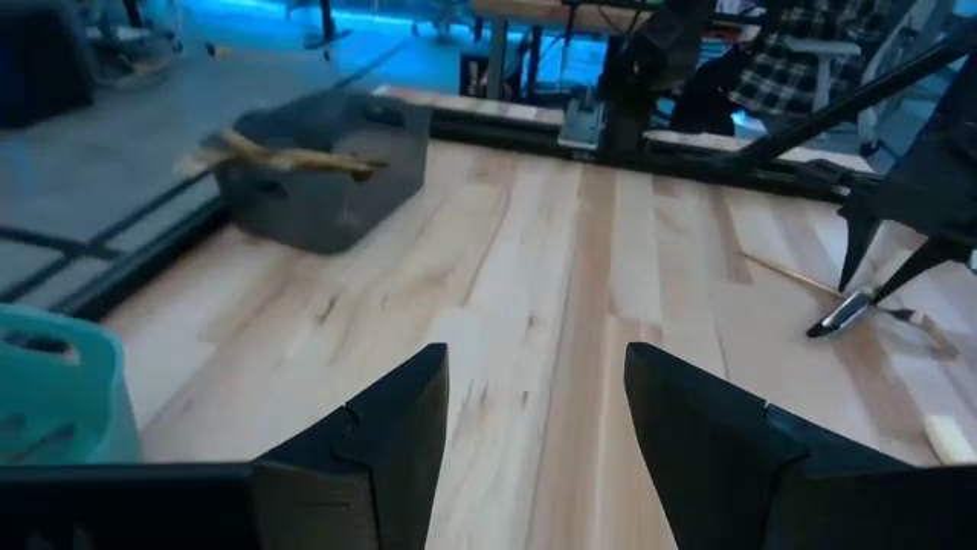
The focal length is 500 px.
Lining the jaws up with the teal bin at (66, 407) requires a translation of 243mm left and 100mm down.
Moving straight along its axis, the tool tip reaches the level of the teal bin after 129mm.
